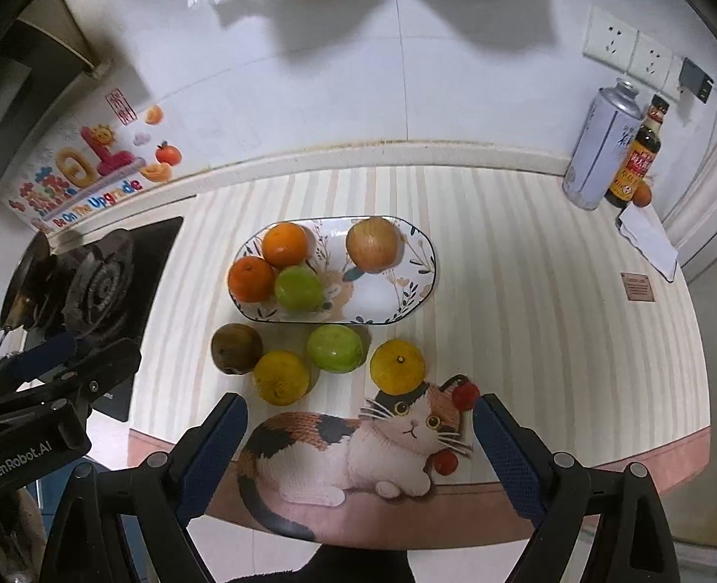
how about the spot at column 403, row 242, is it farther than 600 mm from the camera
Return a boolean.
false
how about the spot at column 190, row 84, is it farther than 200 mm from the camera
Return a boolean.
true
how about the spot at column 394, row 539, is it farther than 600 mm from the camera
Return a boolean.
false
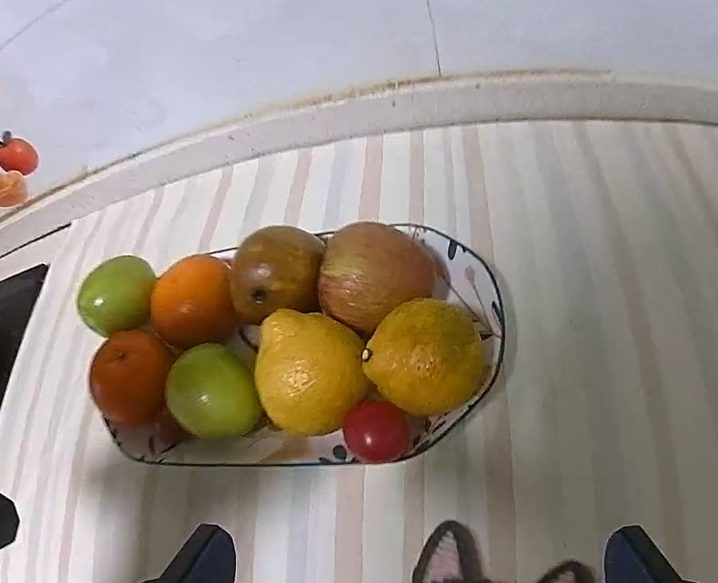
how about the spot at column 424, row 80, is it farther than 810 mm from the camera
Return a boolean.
false
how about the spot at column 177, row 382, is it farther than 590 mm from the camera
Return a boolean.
false
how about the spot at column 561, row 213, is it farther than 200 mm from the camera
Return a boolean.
true
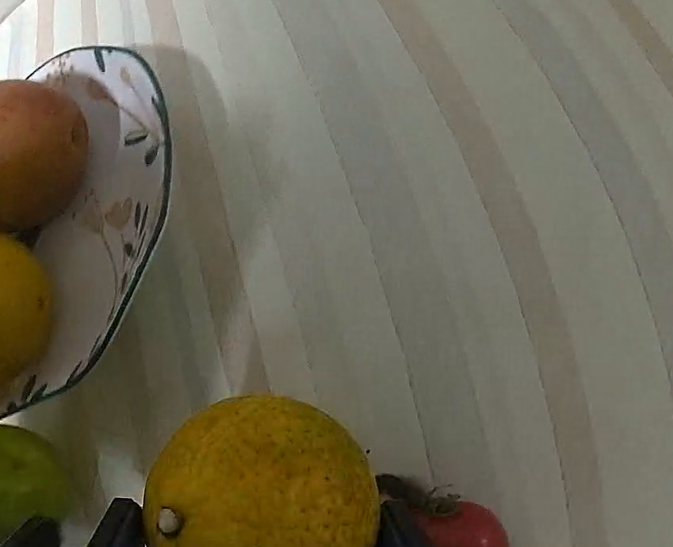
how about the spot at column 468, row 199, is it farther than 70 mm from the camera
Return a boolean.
true
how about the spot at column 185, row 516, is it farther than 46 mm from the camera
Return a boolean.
true
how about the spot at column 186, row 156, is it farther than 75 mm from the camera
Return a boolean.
true
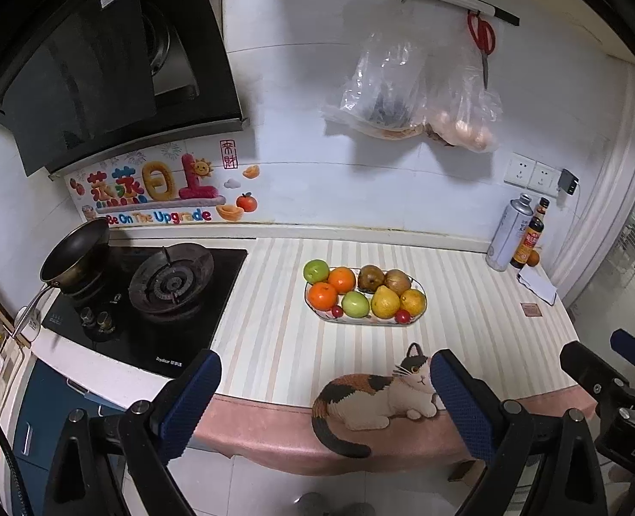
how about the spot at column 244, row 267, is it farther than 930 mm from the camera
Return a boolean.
false
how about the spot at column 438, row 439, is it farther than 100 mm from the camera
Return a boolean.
true
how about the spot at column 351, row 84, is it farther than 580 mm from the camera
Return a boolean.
false
